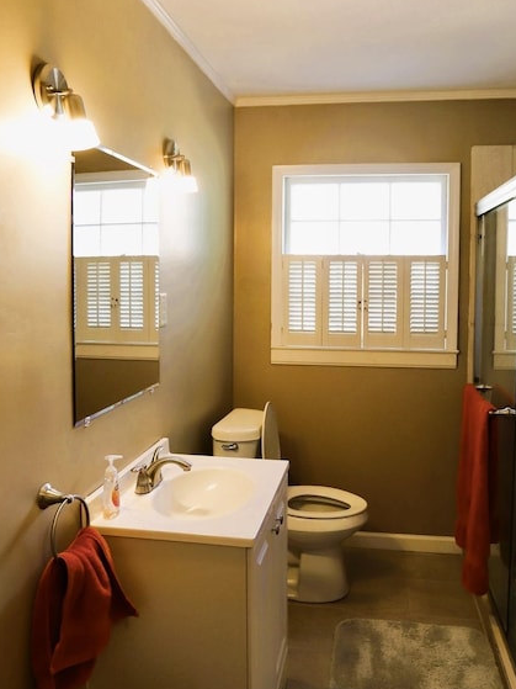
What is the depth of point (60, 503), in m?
1.400
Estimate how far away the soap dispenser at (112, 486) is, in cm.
161.3
